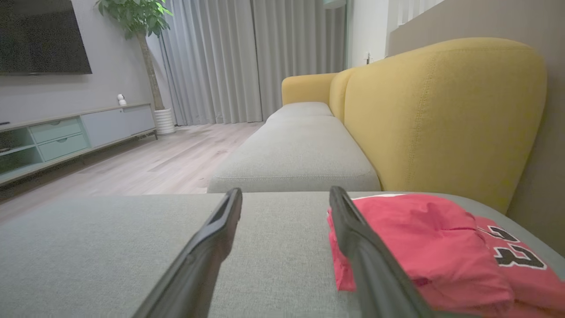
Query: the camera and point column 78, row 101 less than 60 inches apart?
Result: Nope.
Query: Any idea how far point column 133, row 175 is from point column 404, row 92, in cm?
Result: Approximately 197.7 centimeters.
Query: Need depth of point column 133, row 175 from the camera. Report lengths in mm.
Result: Approximately 1768 millimeters.
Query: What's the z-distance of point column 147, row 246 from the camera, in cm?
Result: Approximately 32.8 centimeters.
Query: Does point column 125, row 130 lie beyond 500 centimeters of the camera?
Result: Nope.
